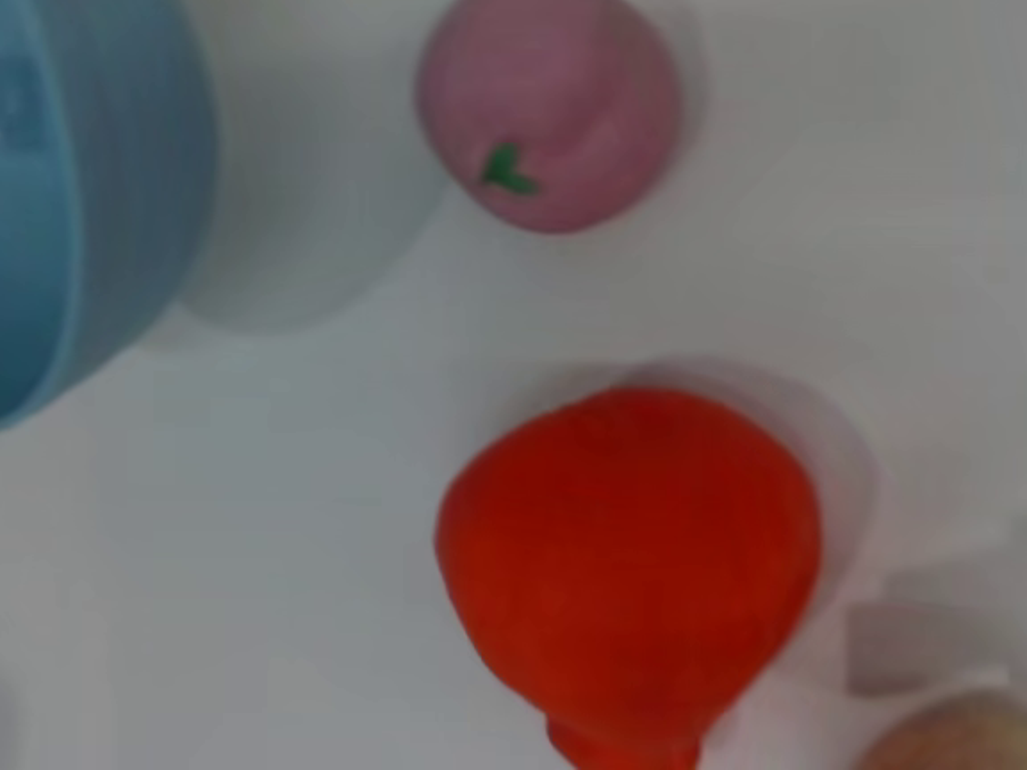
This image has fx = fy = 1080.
What gripper opening do I need for the pink ball?
(A) 1.6 in
(B) 3.9 in
(C) 1.0 in
(D) 2.5 in
Answer: D
So how far away from us is the pink ball in this picture?
(A) 9.5 in
(B) 2.9 in
(C) 1.6 in
(D) 5.2 in
Answer: A
